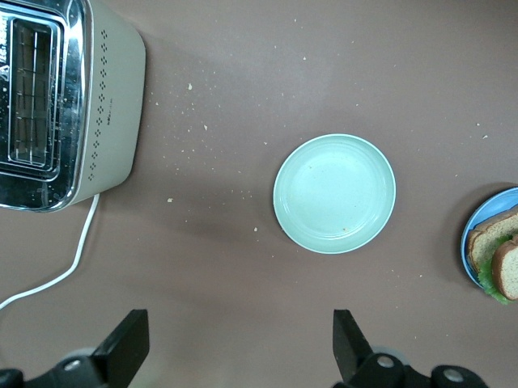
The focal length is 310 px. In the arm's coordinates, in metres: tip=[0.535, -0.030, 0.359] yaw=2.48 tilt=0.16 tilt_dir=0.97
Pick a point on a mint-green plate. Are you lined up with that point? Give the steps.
Mint-green plate: pixel (335, 185)
Spot straight below the gripper: (253, 180)
Error right in the image ≈ 0.136 m
Error up in the image ≈ -0.011 m
Image right, in the arm's axes = (cos(yaw), sin(yaw)) = (cos(2.48), sin(2.48)) = (-0.789, 0.614)
Image up, in the arm's axes = (-sin(yaw), cos(yaw)) = (-0.614, -0.789)
Move = error right × image right + error up × image up = 0.136 × (-0.789, 0.614) + (-0.011) × (-0.614, -0.789) = (-0.101, 0.092) m
Target = tip + move = (0.535, -0.030) + (-0.101, 0.092) = (0.434, 0.062) m
Distance to move = √((-0.101)² + 0.092²) = 0.137 m
Lined up (within 0.02 m)? 0.137 ≥ 0.02, so no
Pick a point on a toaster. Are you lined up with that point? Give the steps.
Toaster: pixel (73, 58)
Spot straight below the gripper: (253, 180)
Error right in the image ≈ -0.169 m
Error up in the image ≈ 0.160 m
Image right, in the arm's axes = (cos(yaw), sin(yaw)) = (cos(2.48), sin(2.48)) = (-0.789, 0.614)
Image up, in the arm's axes = (-sin(yaw), cos(yaw)) = (-0.614, -0.789)
Move = error right × image right + error up × image up = -0.169 × (-0.789, 0.614) + 0.160 × (-0.614, -0.789) = (0.035, -0.230) m
Target = tip + move = (0.535, -0.030) + (0.035, -0.230) = (0.570, -0.260) m
Distance to move = √(0.035² + (-0.230)²) = 0.233 m
Lined up (within 0.02 m)? 0.233 ≥ 0.02, so no
